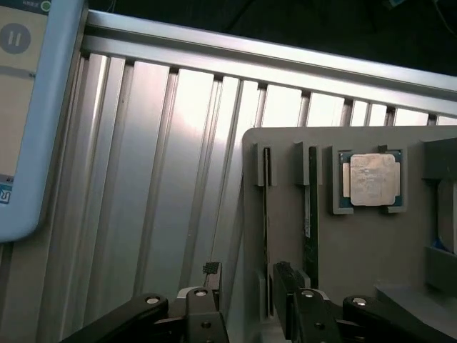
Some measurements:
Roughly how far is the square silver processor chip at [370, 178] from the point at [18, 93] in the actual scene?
0.290 metres
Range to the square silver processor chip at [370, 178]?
0.233 metres
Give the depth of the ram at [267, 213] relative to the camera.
0.234 metres
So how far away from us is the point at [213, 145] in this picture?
0.251 metres
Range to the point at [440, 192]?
0.238 metres
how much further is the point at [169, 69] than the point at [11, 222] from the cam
0.043 metres
